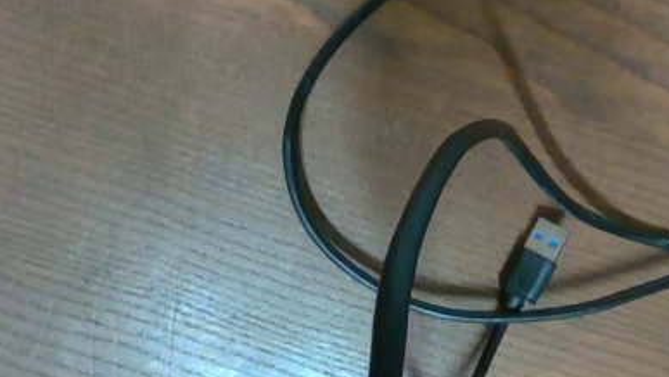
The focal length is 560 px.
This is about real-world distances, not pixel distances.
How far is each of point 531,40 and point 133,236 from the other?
16.1cm

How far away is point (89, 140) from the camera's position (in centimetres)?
20.8

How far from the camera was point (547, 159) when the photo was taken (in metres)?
0.20

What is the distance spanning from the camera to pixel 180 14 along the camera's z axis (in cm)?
20.4

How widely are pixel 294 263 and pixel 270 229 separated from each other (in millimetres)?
16

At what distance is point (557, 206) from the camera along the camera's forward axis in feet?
0.67

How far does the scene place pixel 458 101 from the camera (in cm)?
20.4

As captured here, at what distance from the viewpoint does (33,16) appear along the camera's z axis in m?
0.20

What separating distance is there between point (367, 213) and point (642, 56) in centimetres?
11.5

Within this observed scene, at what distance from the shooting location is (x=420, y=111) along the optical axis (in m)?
0.20

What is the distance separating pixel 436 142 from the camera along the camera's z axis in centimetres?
20.5

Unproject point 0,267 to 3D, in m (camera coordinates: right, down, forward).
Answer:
(-0.123, 0.029, 0.211)

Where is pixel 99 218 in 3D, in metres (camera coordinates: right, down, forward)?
(-0.086, 0.011, 0.209)

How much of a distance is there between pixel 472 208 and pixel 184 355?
0.401ft

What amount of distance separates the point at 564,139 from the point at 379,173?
0.227ft

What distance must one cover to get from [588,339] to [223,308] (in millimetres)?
140

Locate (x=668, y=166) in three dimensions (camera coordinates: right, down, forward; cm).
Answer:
(12.5, -0.8, 20.4)

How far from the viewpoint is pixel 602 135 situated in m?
0.20
